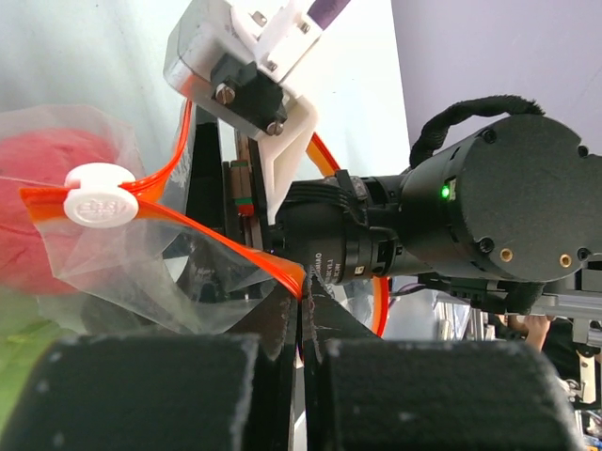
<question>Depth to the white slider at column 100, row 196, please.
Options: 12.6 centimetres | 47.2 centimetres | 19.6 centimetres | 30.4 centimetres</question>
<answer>12.6 centimetres</answer>
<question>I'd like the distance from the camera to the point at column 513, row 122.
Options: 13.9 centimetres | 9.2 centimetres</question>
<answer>13.9 centimetres</answer>
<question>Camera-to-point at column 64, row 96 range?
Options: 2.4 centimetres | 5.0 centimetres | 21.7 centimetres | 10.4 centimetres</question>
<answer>21.7 centimetres</answer>
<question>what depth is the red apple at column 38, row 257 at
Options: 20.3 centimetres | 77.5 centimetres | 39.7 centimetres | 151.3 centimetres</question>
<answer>20.3 centimetres</answer>
